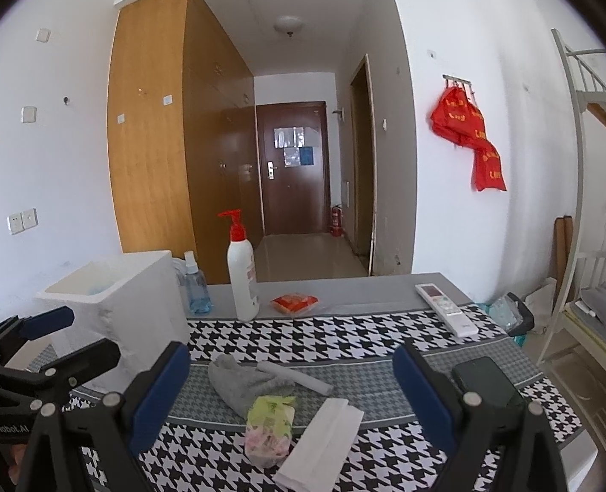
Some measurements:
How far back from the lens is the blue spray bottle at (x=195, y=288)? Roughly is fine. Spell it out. forty-seven centimetres
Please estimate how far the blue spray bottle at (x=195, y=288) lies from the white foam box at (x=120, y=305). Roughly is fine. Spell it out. twenty-four centimetres
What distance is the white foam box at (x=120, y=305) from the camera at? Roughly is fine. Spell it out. twenty-three centimetres
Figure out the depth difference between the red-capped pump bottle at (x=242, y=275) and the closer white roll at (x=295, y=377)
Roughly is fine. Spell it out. thirteen centimetres
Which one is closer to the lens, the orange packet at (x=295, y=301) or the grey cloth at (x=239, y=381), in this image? the grey cloth
